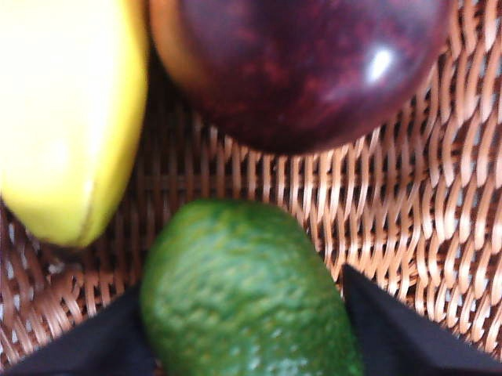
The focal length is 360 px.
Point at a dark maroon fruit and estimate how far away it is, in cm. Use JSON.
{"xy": [298, 70], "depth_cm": 7.3}
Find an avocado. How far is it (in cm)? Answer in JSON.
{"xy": [244, 298], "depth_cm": 7.8}
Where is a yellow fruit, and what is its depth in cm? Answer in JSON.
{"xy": [63, 117], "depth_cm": 8.3}
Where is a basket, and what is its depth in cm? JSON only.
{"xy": [392, 204], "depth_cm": 14.2}
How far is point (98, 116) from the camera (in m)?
0.085
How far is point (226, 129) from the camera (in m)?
0.094
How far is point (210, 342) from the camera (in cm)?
7.6
